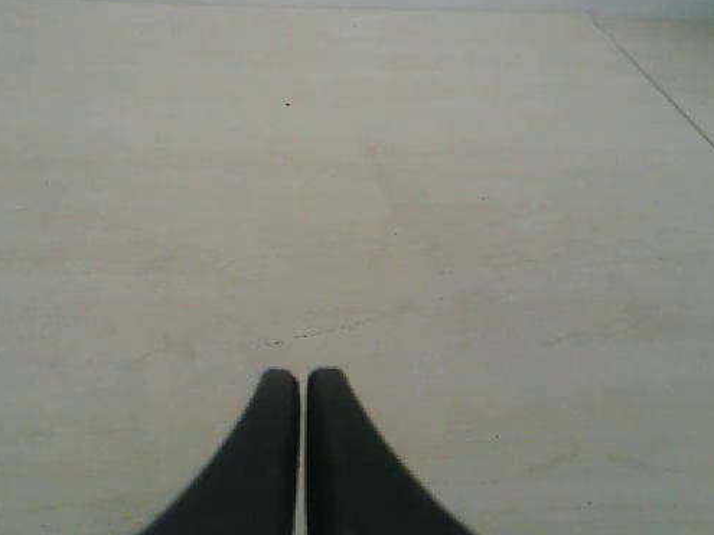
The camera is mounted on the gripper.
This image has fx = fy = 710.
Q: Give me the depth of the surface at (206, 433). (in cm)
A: 29.6cm
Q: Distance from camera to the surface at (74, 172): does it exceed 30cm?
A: Yes
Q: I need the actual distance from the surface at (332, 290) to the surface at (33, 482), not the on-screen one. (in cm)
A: 16.3cm
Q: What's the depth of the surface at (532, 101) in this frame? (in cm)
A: 54.9cm
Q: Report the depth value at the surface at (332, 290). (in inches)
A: 14.5in
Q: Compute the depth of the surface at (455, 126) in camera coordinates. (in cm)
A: 50.8cm
